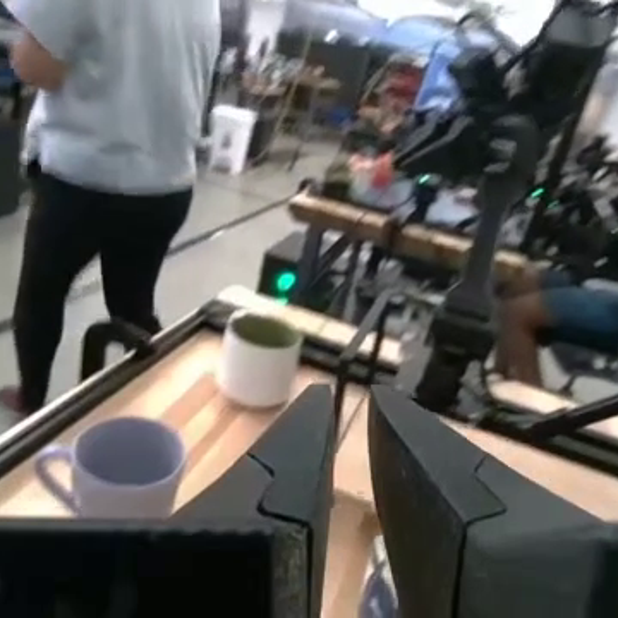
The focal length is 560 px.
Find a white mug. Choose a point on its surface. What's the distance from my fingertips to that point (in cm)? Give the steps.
Where the fingertips would meet: pixel (357, 411), depth ≈ 11.0 cm
White mug: pixel (261, 342), depth ≈ 72.7 cm
Ahead = object depth − fingertip depth = 72.7 − 11.0 = 61.7 cm
Right of the fingertips ≈ -6.7 cm
Down from the fingertips ≈ 1.8 cm
Total distance = √(ahead² + right² + down²) = √(61.7² + (-6.7)² + 1.8²) = 62.1 cm
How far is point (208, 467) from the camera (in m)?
0.587
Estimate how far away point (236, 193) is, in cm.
528.6
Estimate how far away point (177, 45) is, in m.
1.300
